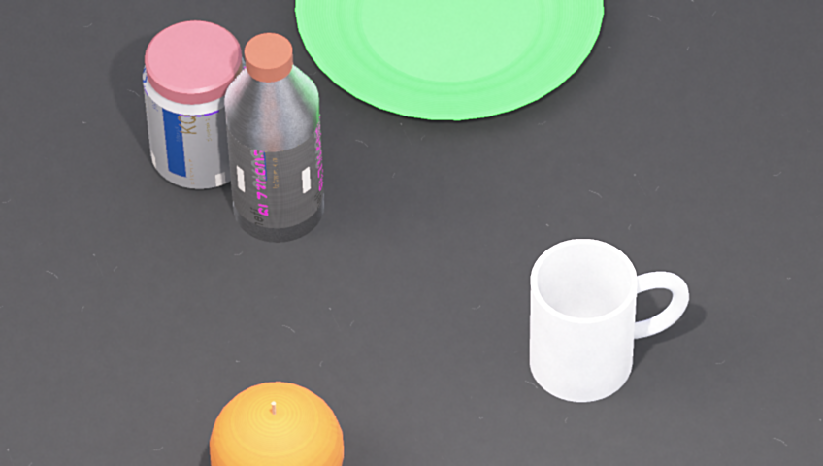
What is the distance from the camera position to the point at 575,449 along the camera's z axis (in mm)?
2310

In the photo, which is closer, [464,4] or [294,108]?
[294,108]

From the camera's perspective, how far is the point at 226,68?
93.53 inches

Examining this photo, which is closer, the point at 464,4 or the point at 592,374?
the point at 592,374

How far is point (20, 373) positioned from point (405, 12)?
0.392m

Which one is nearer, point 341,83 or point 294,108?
point 294,108

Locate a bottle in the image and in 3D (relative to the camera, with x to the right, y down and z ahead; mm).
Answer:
(274, 144), at (-88, -57, 2337)

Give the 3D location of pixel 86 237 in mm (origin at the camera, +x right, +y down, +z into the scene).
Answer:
(-215, 3, 2421)

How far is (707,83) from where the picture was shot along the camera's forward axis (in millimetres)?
2497

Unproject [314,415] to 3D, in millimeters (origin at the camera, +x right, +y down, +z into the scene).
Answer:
(-59, 111, 2243)

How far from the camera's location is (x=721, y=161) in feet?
8.051

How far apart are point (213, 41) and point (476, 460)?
329 millimetres

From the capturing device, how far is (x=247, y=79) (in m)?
2.324

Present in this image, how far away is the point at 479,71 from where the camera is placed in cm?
250.1

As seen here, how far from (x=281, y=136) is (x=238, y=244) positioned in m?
0.113

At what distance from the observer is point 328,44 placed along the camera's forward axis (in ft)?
8.219

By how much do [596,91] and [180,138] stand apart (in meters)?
0.295

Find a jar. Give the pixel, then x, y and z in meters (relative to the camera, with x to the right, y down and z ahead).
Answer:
(190,102), at (-0.143, -0.085, 2.372)

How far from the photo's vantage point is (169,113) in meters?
2.382
